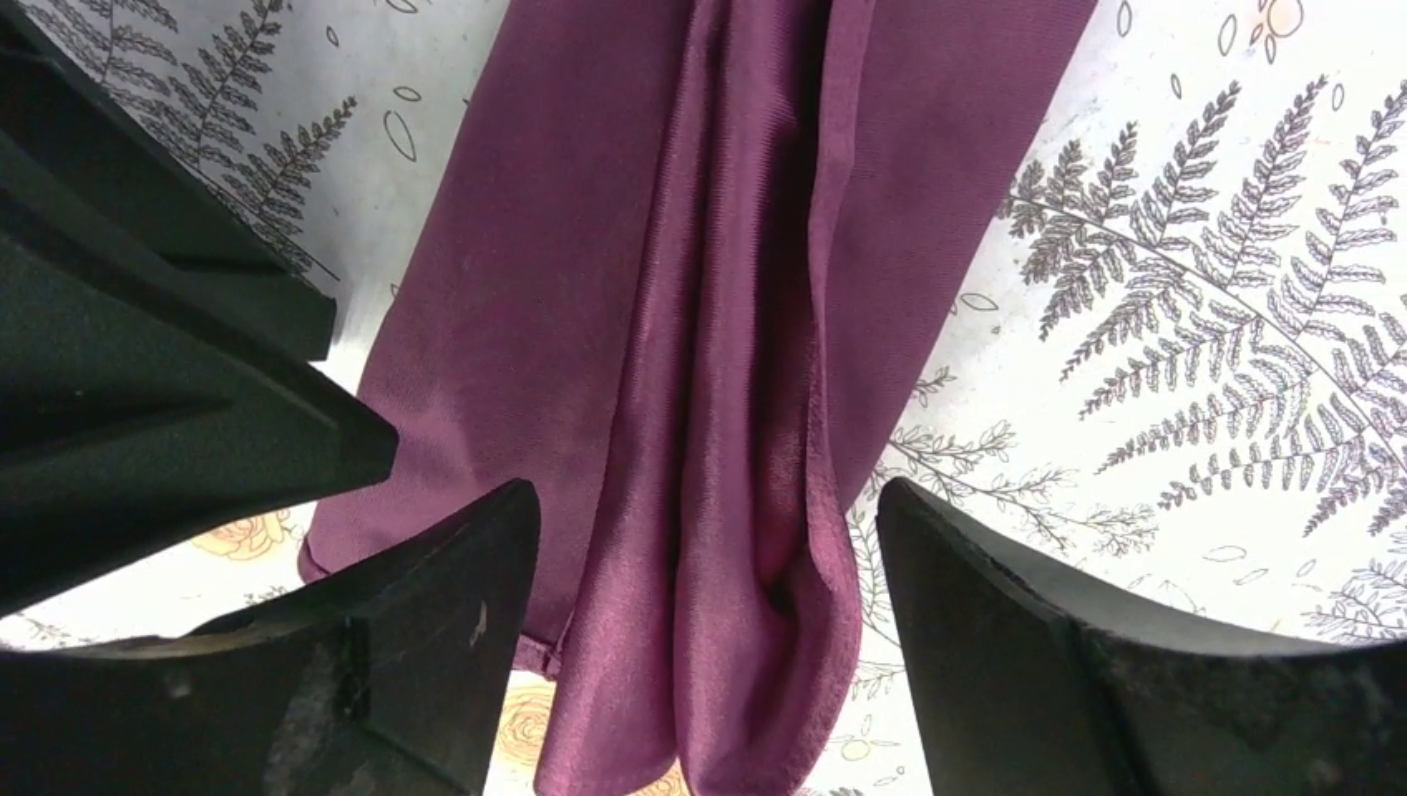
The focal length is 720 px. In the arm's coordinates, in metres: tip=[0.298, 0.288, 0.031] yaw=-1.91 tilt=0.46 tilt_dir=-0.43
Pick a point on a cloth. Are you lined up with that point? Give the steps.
Cloth: pixel (735, 161)
Where the gripper would land: (706, 494)
Offset right in the picture ~ 0.006 m
Offset up in the picture ~ 0.065 m
Picture right, in the arm's axes = (cos(yaw), sin(yaw)) = (cos(-1.91), sin(-1.91)) = (-0.333, -0.943)
Picture up, in the arm's axes = (-sin(yaw), cos(yaw)) = (0.943, -0.333)
Move = offset right * picture right + offset up * picture up = 0.006 * (-0.333, -0.943) + 0.065 * (0.943, -0.333) = (0.059, -0.027) m
Target = tip + move = (0.298, 0.288) + (0.059, -0.027) = (0.357, 0.261) m
Length of the move = sqrt(0.059**2 + (-0.027)**2) = 0.065 m
Lined up (within 0.02 m)? 0.065 >= 0.02, so no
